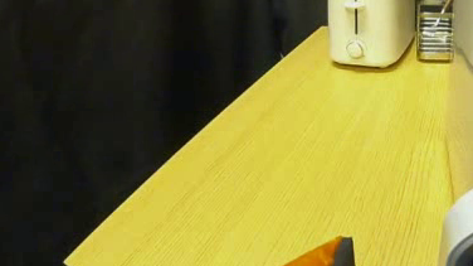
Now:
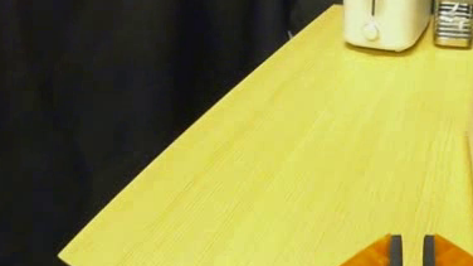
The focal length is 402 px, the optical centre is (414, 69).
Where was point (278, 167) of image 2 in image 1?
[268, 177]
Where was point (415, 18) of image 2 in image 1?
[398, 34]
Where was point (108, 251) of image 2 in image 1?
[110, 256]
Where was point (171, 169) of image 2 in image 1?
[169, 182]
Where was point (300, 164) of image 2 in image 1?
[288, 174]
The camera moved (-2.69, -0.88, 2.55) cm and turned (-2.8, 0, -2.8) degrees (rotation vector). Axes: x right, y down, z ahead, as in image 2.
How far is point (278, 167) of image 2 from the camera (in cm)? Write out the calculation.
Match in image 1: (268, 177)
Lens distortion: too large to triangulate
Estimated depth ≈ 39.8 cm
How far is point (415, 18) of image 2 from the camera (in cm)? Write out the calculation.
Match in image 1: (398, 34)
Lens distortion: too large to triangulate
Estimated depth ≈ 69.4 cm
